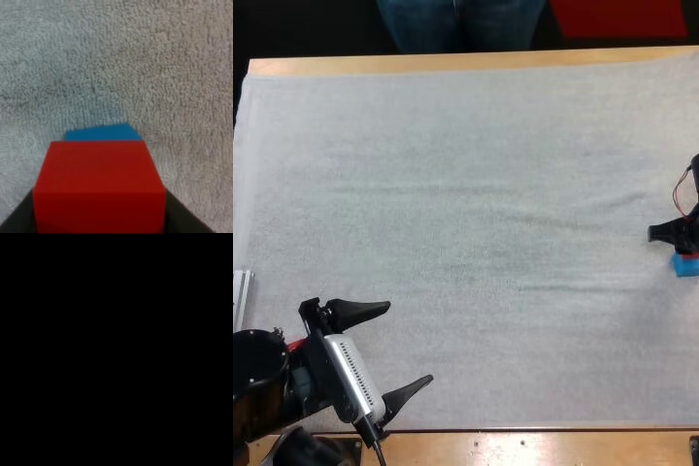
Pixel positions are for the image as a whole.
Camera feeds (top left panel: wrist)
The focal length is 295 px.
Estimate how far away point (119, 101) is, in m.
0.18
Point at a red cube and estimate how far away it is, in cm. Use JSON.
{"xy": [99, 184], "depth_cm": 8.9}
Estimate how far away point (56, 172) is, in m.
0.10
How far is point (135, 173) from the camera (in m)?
0.10
